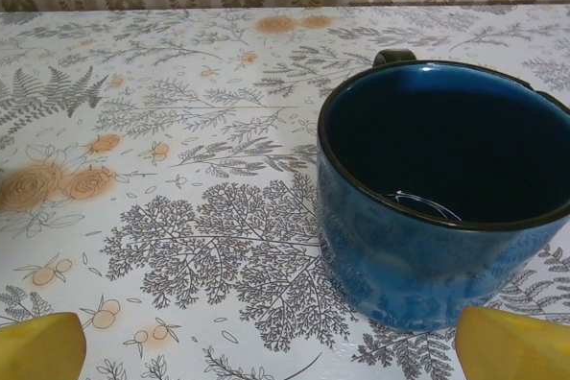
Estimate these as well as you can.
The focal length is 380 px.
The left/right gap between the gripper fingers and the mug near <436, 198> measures 9.1 cm to the right.
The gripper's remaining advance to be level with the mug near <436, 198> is 10.8 cm.
